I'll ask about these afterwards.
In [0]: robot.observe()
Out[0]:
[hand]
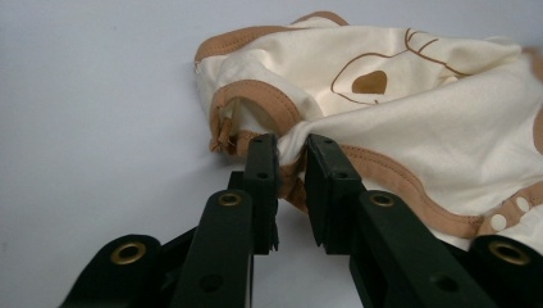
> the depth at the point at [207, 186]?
137 millimetres
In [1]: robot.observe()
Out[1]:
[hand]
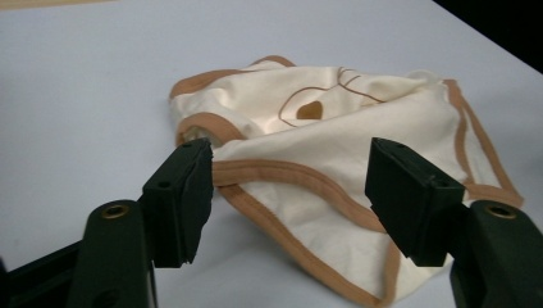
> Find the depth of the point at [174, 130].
203 millimetres
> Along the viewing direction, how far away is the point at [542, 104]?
319 millimetres
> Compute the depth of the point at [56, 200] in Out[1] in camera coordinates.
160 millimetres
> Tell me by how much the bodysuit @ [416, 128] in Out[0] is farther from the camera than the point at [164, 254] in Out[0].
44 millimetres
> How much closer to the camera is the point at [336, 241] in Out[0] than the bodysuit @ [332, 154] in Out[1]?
78 millimetres
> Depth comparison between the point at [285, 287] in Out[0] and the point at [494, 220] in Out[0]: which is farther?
The point at [494, 220] in Out[0]
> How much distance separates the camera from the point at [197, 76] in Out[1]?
203 millimetres
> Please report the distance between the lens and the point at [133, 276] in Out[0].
54 millimetres
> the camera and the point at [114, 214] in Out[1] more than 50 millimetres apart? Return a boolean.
True
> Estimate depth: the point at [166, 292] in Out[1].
144 millimetres
